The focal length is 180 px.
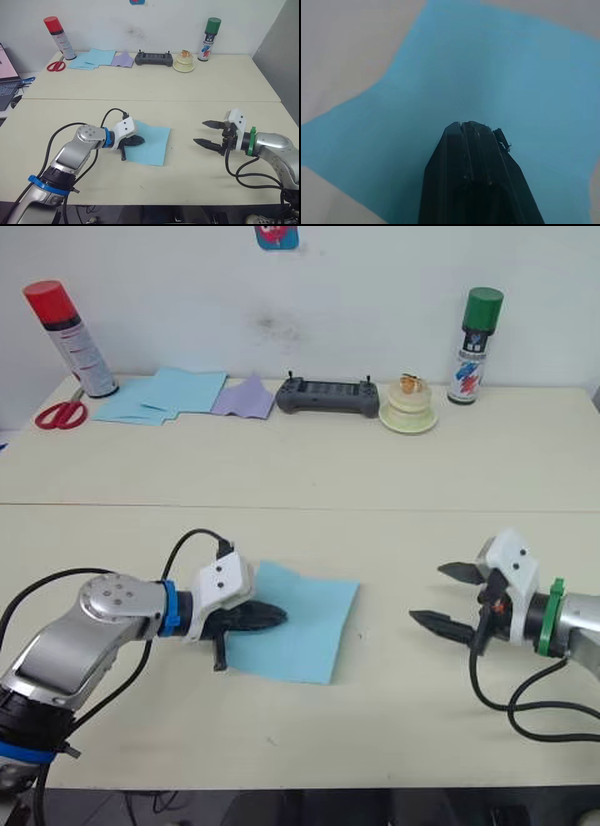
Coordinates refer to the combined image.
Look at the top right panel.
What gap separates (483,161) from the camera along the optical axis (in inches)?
2.38

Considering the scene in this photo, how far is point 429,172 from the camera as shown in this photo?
0.062 meters

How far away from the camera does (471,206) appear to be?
5.6cm

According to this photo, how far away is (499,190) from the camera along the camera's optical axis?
0.054 metres

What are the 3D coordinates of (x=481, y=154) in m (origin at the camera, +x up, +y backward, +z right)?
(-0.014, -0.062, 0.010)

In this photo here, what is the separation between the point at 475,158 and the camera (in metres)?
0.062

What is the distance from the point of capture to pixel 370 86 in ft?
0.362

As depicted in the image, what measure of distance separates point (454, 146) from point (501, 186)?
20 millimetres

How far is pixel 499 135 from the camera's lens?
9.0 centimetres

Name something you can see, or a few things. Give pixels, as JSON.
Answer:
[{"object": "creased light blue paper sheet", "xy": [497, 79]}]

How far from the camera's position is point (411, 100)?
107 mm

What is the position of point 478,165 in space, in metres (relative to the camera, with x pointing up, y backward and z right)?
(-0.017, -0.060, 0.009)
